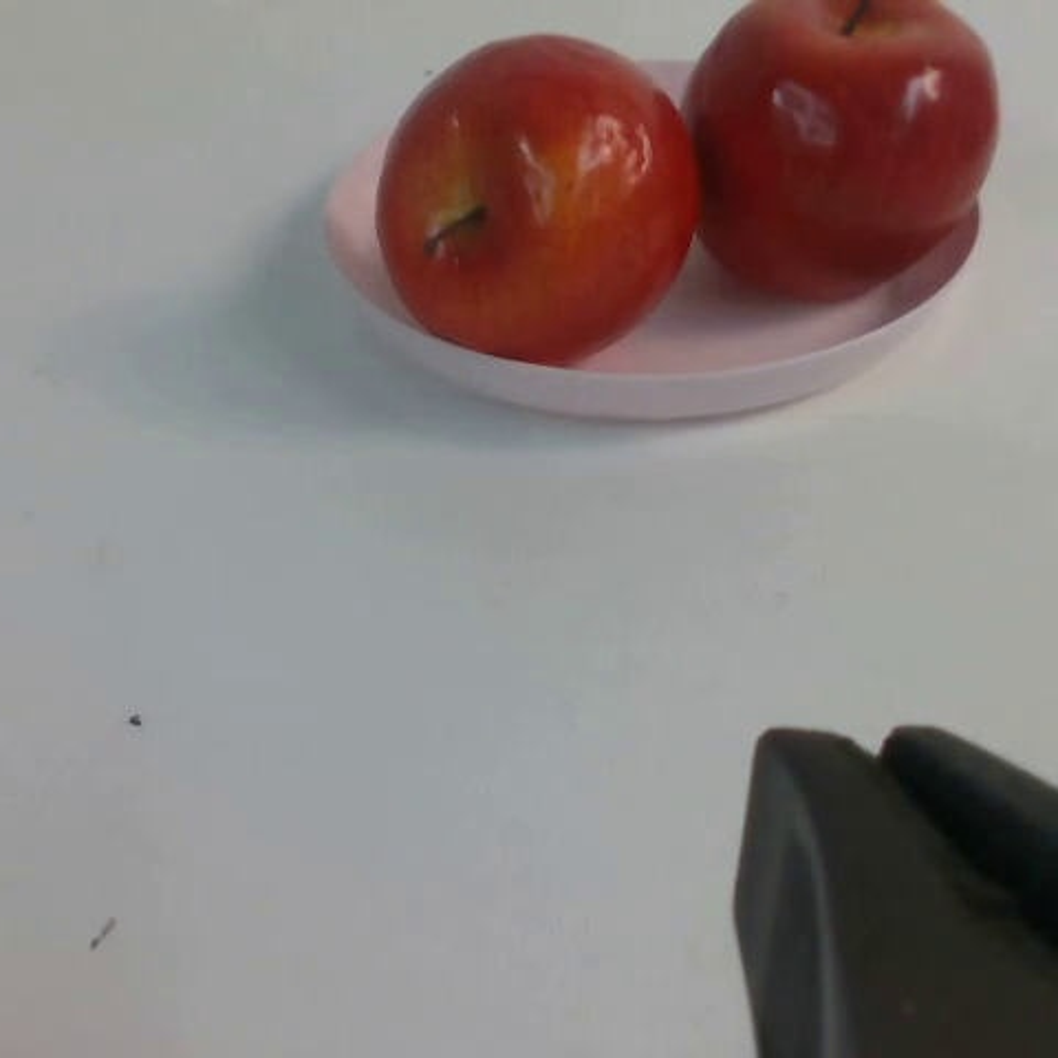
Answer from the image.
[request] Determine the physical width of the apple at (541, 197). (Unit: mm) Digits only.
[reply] 77
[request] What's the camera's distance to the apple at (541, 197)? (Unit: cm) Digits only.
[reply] 30.5
